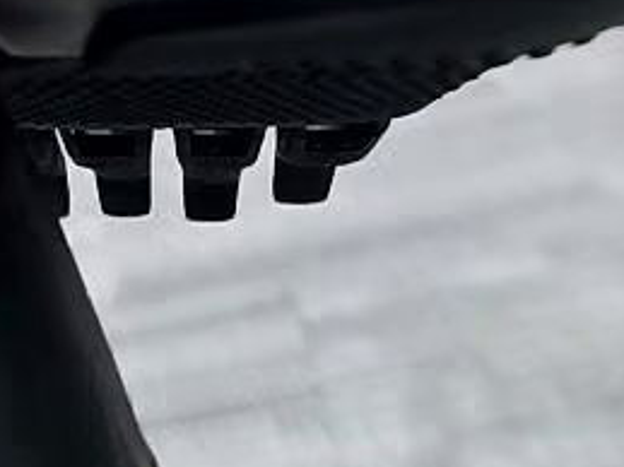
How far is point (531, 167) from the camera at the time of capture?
76.9 centimetres

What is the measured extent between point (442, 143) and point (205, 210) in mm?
635

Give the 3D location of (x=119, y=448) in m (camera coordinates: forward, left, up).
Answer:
(0.070, 0.019, -0.022)

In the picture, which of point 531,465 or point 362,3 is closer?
point 362,3

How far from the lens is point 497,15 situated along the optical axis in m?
0.070

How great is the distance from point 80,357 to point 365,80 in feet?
0.131

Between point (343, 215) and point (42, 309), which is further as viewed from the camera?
point (343, 215)

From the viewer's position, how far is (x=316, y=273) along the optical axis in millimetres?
697

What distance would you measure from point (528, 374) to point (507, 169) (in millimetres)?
204

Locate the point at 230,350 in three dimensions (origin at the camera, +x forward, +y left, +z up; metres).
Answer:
(0.653, 0.074, -0.105)

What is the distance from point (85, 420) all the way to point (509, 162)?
73.6 centimetres

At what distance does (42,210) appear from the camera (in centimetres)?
6.6

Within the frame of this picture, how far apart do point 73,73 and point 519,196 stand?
0.714m

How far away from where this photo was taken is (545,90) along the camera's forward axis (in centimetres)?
81.1

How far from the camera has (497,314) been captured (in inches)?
27.35

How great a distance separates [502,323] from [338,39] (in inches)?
25.63

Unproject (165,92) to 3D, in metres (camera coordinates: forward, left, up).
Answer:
(0.078, 0.016, 0.015)

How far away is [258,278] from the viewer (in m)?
0.689

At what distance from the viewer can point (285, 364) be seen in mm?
652

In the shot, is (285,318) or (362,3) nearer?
(362,3)

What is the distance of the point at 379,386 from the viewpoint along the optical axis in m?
0.652
